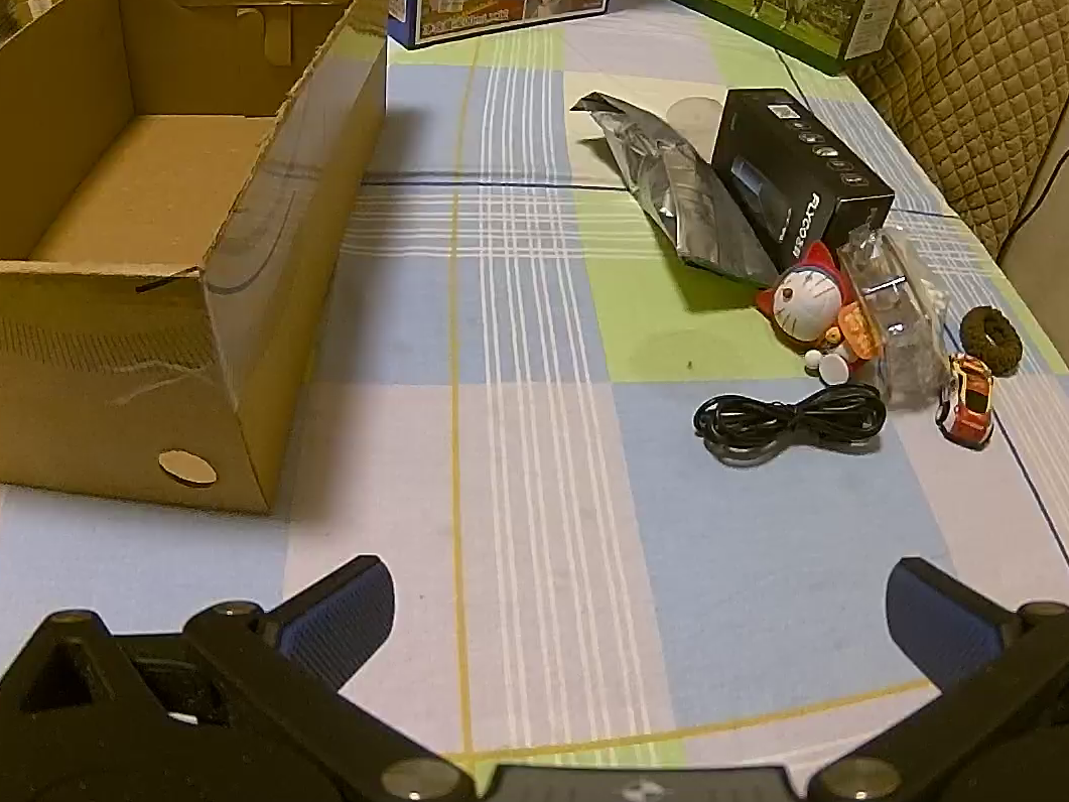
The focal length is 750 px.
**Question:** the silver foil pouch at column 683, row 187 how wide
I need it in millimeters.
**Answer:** About 49 millimeters across.

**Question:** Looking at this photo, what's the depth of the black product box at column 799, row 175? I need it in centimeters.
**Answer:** I'd say 41.2 centimeters.

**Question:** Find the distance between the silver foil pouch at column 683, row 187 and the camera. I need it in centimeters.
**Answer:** It's 41.4 centimeters away.

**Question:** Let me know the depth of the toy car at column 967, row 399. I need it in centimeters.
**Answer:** Its depth is about 38.6 centimeters.

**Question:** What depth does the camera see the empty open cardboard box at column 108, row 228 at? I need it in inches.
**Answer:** I'd estimate 14.6 inches.

